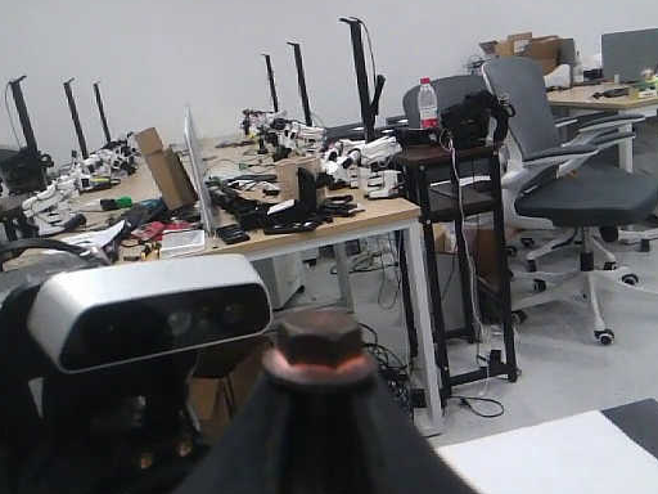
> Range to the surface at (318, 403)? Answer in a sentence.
Relative to the camera, the surface at (318, 403) sits at a depth of 10.5 centimeters.
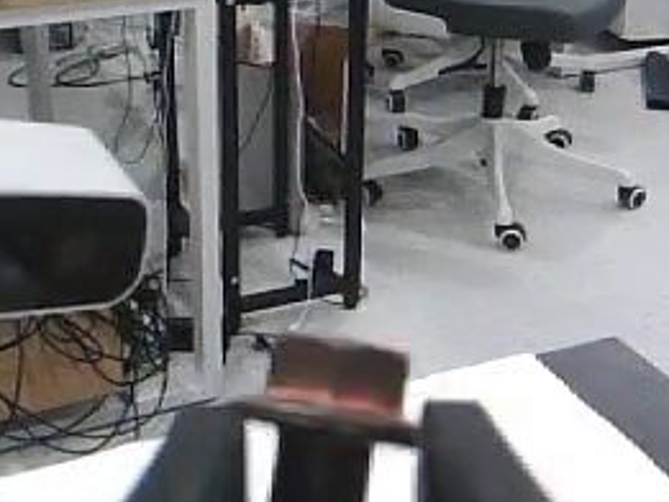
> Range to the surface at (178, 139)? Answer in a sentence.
Relative to the camera, the surface at (178, 139) sits at a depth of 216.4 centimeters.
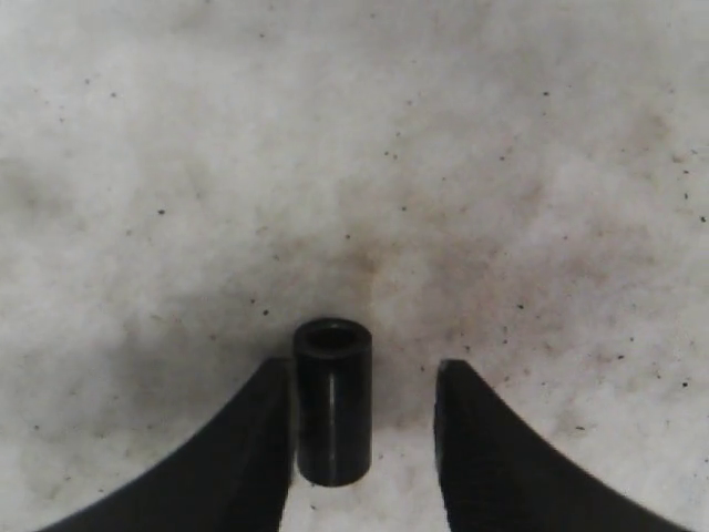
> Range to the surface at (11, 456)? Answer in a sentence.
Relative to the camera, the surface at (11, 456) sits at a depth of 11.9 centimeters.
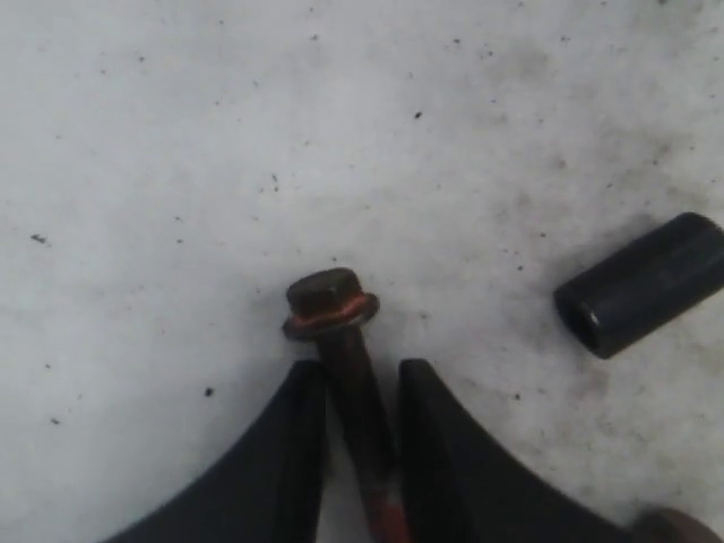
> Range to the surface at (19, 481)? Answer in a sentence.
Relative to the camera, the surface at (19, 481) sits at a depth of 11.7 centimeters.
